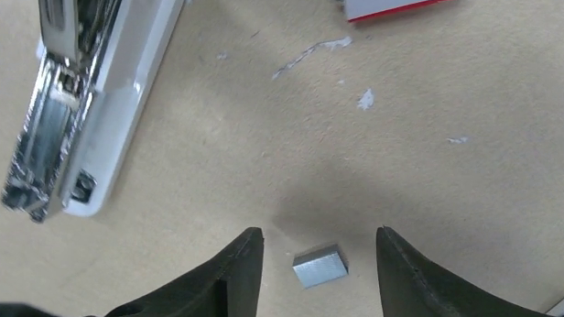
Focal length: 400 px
tool tip to the stapler, distance please
No need to be exact. Approximately 10 centimetres
